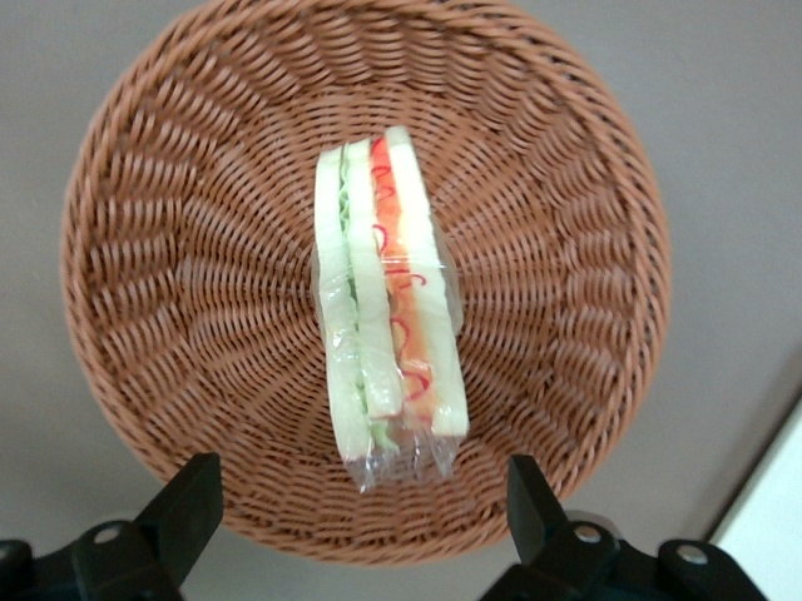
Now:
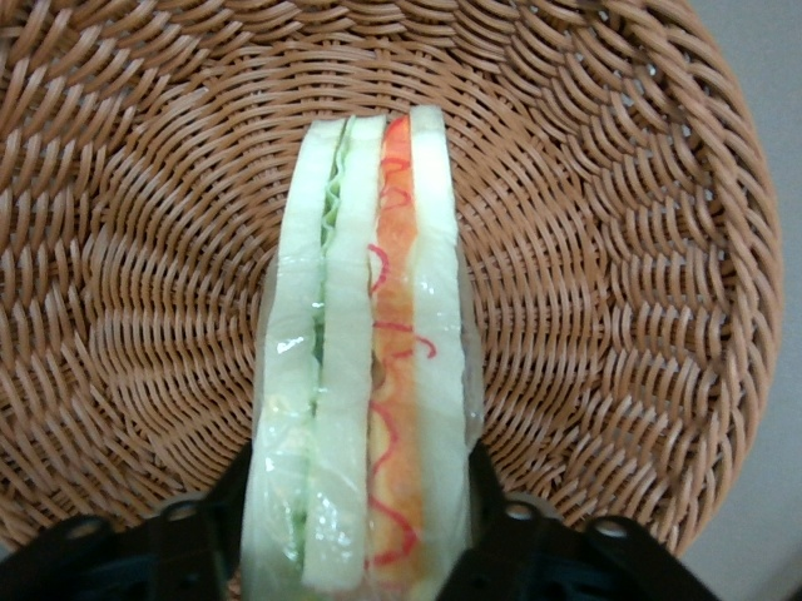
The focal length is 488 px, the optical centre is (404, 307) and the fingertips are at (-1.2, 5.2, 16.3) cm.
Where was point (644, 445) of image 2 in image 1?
[600, 337]
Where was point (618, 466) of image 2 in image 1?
[586, 357]
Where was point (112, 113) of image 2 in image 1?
[182, 174]
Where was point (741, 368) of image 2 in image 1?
[645, 264]
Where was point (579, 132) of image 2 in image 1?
[508, 121]
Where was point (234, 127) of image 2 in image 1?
[266, 166]
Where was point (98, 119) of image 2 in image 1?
[174, 181]
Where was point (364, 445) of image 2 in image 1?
[391, 339]
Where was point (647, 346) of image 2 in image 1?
[589, 265]
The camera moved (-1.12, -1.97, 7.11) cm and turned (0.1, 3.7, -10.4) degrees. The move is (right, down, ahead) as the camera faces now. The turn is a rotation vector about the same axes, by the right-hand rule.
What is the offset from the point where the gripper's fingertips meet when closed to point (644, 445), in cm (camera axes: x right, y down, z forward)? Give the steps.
Match in image 1: (600, 337)
Lens distortion: small
With the camera's turn undone = (600, 337) rotated by (-0.1, -3.7, 10.4) degrees = (556, 368)
Disparity in x = 556 - 644 = -88 px
Pixels from centre = 556 - 404 = 152 px
Depth = (focal length * move right - pixels from centre * move ahead) / disparity = (488 * (-1.12) - 152 * 7.11) / (-88) = (-546.56 - 1080.72) / (-88) = -1627.28 / (-88) = 18.5 cm
Right of the camera = (x - centre x) * depth / focal length = (644 - 404) * 18.5 / 488 = 9.1 cm
Down from the camera = (y - centre y) * depth / focal length = (445 - 307) * 18.5 / 488 = 5.2 cm
Offset = (right, down, depth) - fingertips = (9.1, 5.2, 18.5) - (-1.2, 5.2, 16.3) = (10.3, 0.0, 2.2) cm
Between the fingers? no
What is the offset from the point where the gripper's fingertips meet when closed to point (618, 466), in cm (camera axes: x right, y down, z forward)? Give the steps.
Match in image 1: (586, 357)
Lens distortion: small
With the camera's turn undone = (586, 357) rotated by (-0.1, -3.7, 10.4) degrees = (539, 385)
Disparity in y = 385 - 466 = -81 px
Pixels from centre = 385 - 307 = 78 px
Depth = (focal length * move down - pixels from centre * move ahead) / disparity = (488 * (-1.97) - 78 * 7.11) / (-81) = (-961.36 - 554.58) / (-81) = -1515.94 / (-81) = 18.7 cm
Right of the camera = (x - centre x) * depth / focal length = (618 - 404) * 18.7 / 488 = 8.2 cm
Down from the camera = (y - centre y) * depth / focal length = (466 - 307) * 18.7 / 488 = 6.1 cm
Offset = (right, down, depth) - fingertips = (8.2, 6.1, 18.7) - (-1.2, 5.2, 16.3) = (9.4, 0.9, 2.4) cm
Between the fingers? no
